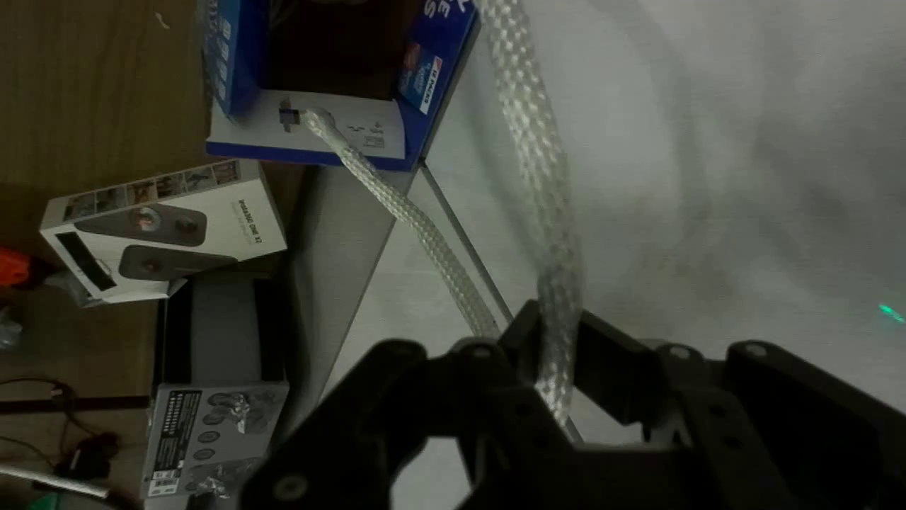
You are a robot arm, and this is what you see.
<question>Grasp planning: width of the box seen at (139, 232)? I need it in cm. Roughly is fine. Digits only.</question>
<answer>14</answer>
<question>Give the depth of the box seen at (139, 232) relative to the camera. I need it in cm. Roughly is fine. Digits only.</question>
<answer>59</answer>
